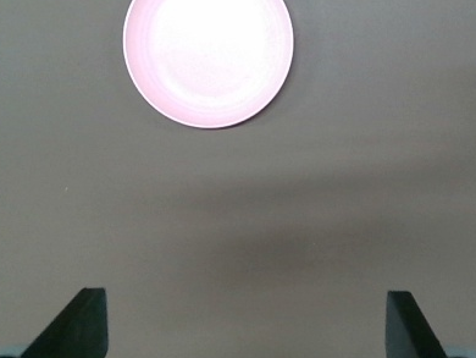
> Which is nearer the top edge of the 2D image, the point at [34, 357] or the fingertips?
the fingertips
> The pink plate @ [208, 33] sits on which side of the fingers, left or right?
left
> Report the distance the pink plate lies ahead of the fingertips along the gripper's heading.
around 41.0 centimeters
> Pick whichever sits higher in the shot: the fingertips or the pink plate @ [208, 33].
the pink plate @ [208, 33]
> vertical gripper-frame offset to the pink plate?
up 13.1 centimeters
